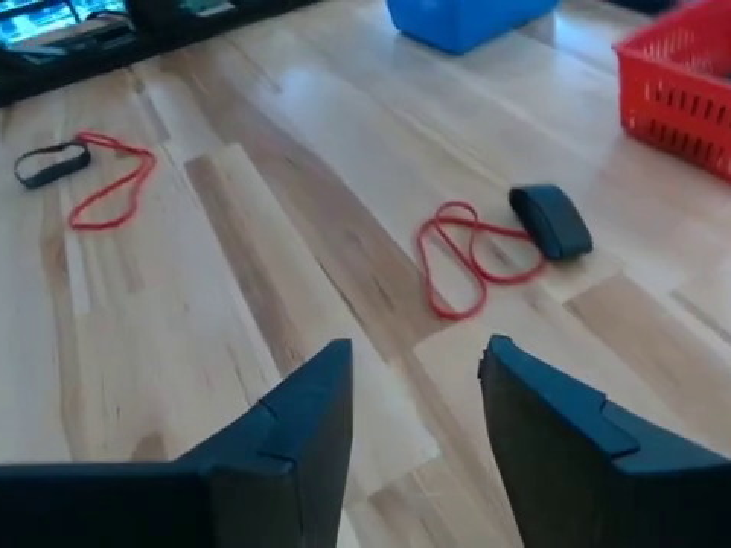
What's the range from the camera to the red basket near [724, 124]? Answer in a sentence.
The distance between the lens and the red basket near [724, 124] is 25.8 cm.
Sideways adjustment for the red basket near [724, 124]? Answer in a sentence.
The side offset from the fingertips to the red basket near [724, 124] works out to 17.2 cm to the right.
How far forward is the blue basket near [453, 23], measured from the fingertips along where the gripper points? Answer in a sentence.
Measured along the approach axis, the fingertips are short of the blue basket near [453, 23] by 34.9 cm.
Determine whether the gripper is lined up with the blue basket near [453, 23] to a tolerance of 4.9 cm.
No.
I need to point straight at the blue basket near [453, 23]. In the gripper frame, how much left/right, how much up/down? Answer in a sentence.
The gripper should go 5.1 cm to the right and 10.5 cm up.
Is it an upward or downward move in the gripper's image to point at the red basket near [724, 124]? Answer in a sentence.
In my own camera frame, to point at the red basket near [724, 124] I have to go up.
